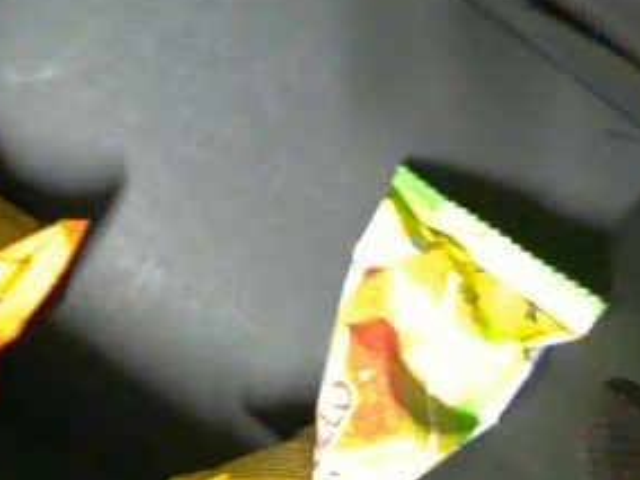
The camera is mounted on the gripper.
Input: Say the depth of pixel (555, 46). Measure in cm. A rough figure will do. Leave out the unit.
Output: 16
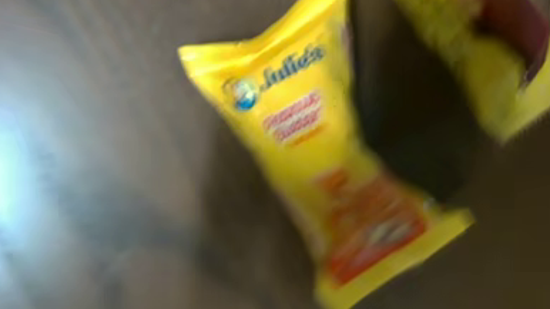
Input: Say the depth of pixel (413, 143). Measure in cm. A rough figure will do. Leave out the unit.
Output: 21
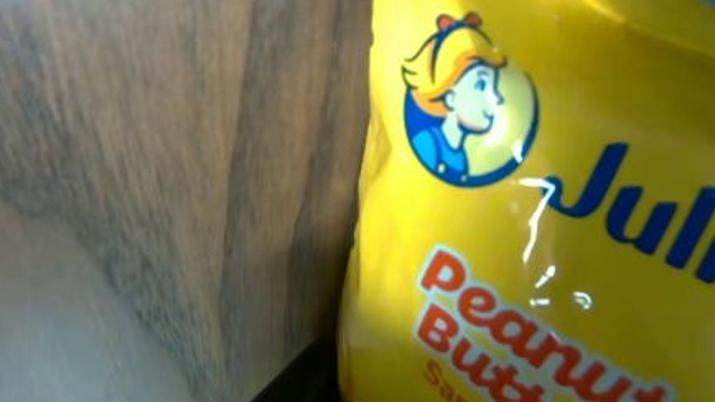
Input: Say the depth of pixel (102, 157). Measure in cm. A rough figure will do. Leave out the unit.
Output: 7
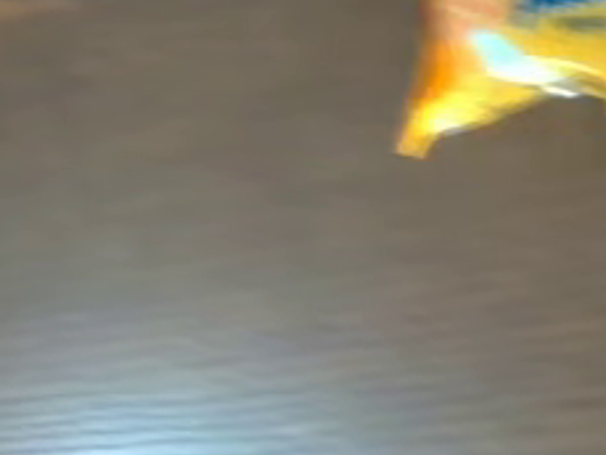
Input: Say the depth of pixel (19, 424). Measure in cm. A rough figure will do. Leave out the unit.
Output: 26
